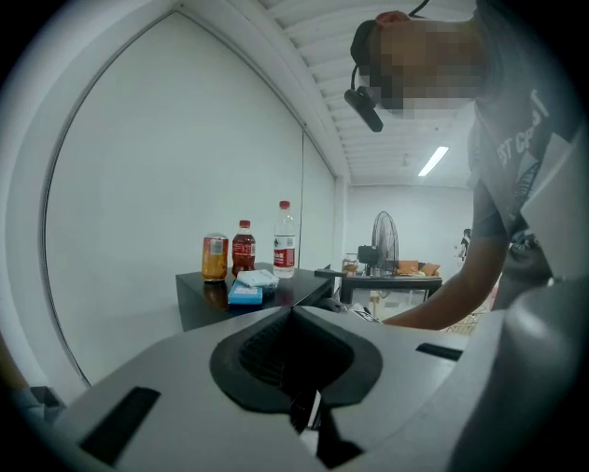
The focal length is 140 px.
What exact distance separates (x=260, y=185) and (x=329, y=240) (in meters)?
2.191

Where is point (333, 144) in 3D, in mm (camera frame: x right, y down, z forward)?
(668, -1564, 2113)

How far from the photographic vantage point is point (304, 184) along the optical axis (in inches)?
66.36

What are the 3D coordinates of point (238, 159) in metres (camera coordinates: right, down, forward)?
(-0.353, -0.486, 0.793)

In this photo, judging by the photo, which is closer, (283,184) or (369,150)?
(283,184)

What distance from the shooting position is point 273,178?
113.3 cm

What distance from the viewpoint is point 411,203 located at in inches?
118.32

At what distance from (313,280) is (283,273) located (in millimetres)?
89

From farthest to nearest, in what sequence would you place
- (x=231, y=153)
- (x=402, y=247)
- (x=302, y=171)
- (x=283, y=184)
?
(x=402, y=247) → (x=302, y=171) → (x=283, y=184) → (x=231, y=153)

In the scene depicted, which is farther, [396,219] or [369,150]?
[396,219]

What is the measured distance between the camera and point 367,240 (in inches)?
133.14

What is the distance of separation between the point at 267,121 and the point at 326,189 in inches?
69.55

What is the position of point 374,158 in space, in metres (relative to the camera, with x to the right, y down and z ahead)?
(1.761, -1.707, 2.624)

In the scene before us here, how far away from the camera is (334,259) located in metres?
3.043

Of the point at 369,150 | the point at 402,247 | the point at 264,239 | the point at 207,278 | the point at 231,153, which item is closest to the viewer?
the point at 207,278

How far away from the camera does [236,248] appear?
335 mm

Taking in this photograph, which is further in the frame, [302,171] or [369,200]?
[369,200]

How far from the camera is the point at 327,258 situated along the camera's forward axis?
2.725 meters

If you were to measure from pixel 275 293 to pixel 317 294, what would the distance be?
0.109 m

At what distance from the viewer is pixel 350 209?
11.731 feet

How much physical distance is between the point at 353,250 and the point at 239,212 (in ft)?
10.779

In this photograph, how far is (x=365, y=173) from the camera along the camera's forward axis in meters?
3.329

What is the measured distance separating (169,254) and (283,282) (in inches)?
20.70
